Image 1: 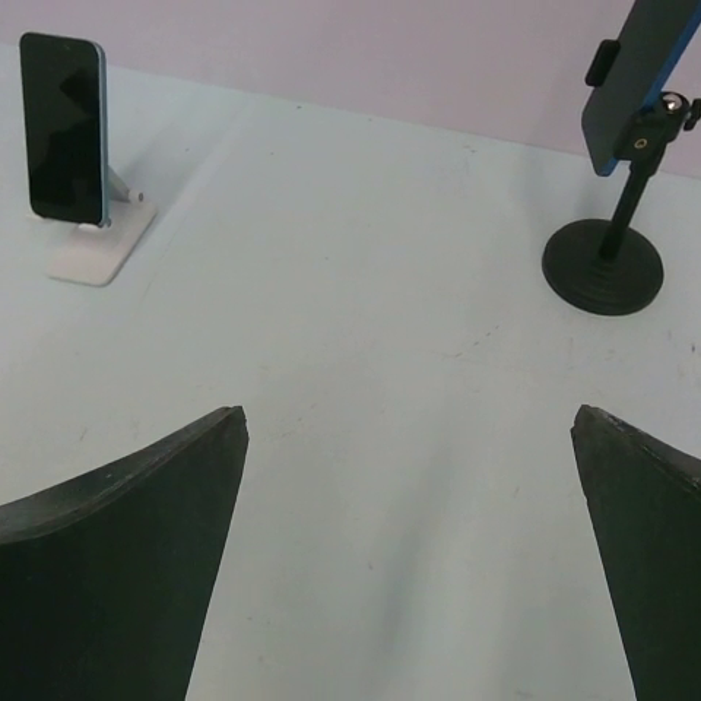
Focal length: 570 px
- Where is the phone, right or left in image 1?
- left
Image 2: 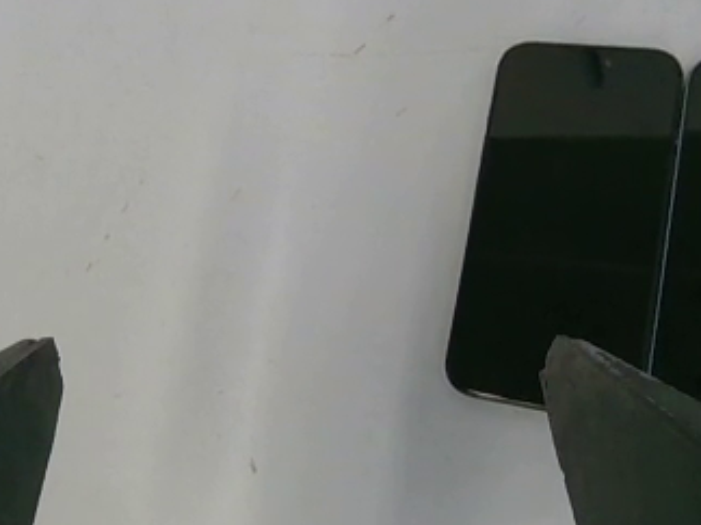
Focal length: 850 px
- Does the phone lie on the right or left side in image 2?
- right
